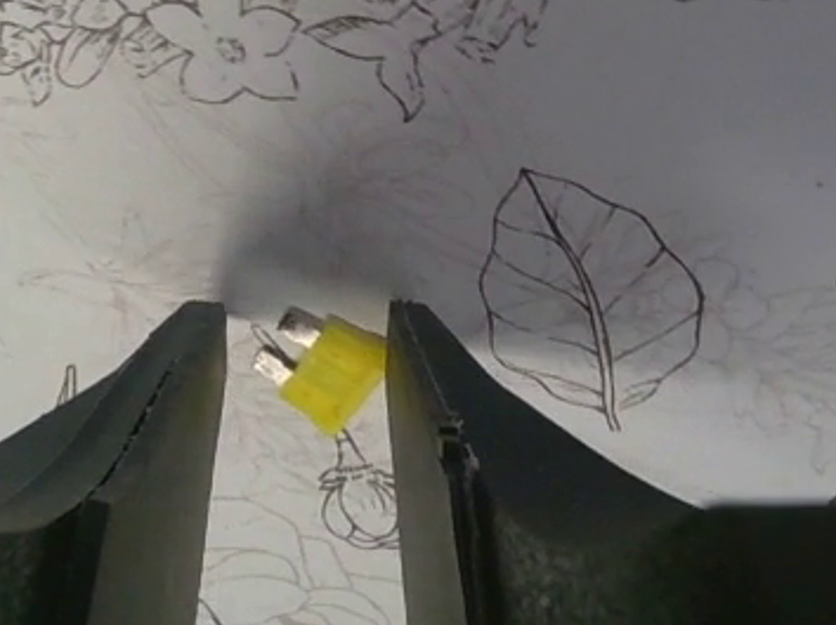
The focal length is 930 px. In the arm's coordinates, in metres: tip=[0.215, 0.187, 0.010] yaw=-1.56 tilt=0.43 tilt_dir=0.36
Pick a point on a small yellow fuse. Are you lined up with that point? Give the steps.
Small yellow fuse: pixel (341, 366)
Where the gripper would land: (285, 305)
Error right in the image ≈ 0.010 m
Error up in the image ≈ -0.010 m
Image right, in the arm's axes = (cos(yaw), sin(yaw)) = (cos(-1.56), sin(-1.56)) = (0.011, -1.000)
Image up, in the arm's axes = (-sin(yaw), cos(yaw)) = (1.000, 0.011)
Move = error right * image right + error up * image up = 0.010 * (0.011, -1.000) + (-0.010) * (1.000, 0.011) = (-0.010, -0.010) m
Goal = tip + move = (0.215, 0.187) + (-0.010, -0.010) = (0.205, 0.177) m
Length of the move = sqrt((-0.010)^2 + (-0.010)^2) = 0.014 m
Lined up (within 0.02 m)? 0.014 < 0.02, so yes
